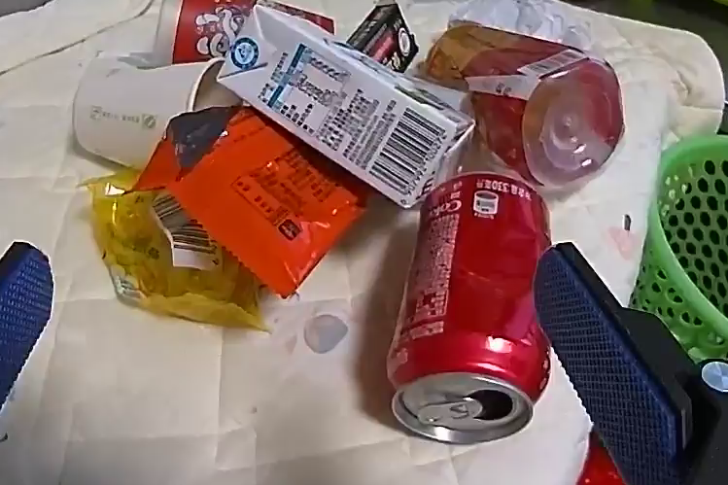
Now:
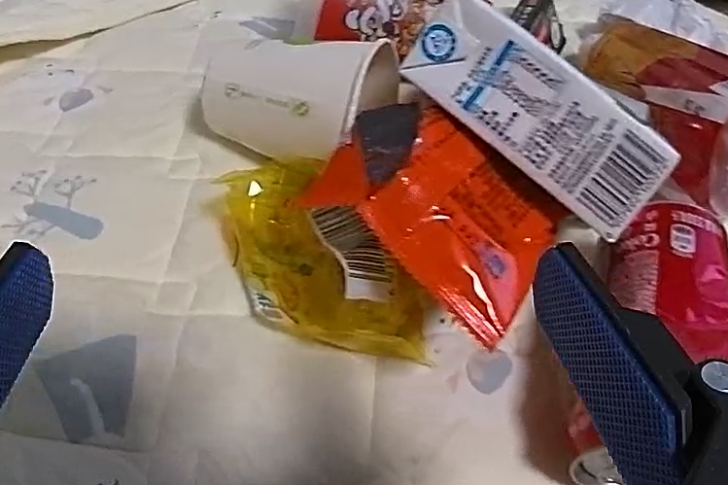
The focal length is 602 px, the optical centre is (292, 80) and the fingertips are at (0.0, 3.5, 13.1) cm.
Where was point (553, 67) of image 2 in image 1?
[338, 63]
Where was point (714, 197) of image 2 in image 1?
[536, 169]
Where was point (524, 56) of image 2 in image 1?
[313, 56]
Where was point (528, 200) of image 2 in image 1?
[333, 179]
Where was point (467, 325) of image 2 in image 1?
[268, 285]
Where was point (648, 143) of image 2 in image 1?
[428, 118]
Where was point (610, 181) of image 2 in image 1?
[397, 154]
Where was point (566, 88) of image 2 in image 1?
[349, 79]
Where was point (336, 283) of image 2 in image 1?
[169, 257]
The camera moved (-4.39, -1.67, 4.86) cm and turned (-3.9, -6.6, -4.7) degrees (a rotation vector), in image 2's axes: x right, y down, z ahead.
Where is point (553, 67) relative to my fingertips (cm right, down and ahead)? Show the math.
Same point in image 1: (338, 63)
Lens distortion: too large to triangulate
Estimated depth ≈ 20.2 cm
Right of the camera ≈ 9.4 cm
Down from the camera ≈ -0.5 cm
Offset = (right, down, depth) − fingertips = (9.4, -0.5, 20.2) − (0.0, 3.5, 13.1) = (9.4, -4.0, 7.1) cm
Between the fingers? no
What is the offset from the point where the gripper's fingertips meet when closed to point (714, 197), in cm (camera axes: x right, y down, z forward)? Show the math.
Same point in image 1: (536, 169)
Lens distortion: too large to triangulate
Estimated depth ≈ 22.6 cm
Right of the camera ≈ 19.7 cm
Down from the camera ≈ 5.5 cm
Offset = (right, down, depth) − fingertips = (19.7, 5.5, 22.6) − (0.0, 3.5, 13.1) = (19.7, 2.0, 9.5) cm
Between the fingers? no
